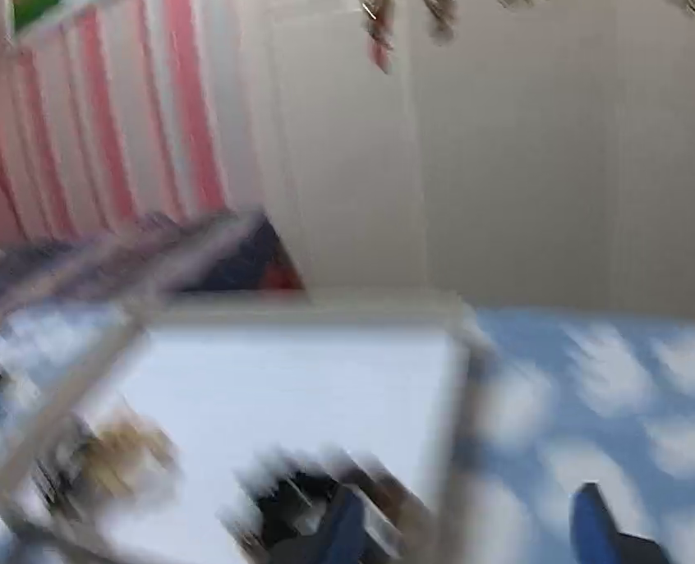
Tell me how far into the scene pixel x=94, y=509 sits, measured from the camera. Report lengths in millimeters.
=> 293
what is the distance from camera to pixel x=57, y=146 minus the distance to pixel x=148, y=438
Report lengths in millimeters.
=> 1930
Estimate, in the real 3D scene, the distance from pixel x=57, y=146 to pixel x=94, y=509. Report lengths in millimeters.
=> 2535
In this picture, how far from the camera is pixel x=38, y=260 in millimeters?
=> 1849
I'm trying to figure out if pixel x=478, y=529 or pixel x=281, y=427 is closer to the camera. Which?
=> pixel x=478, y=529
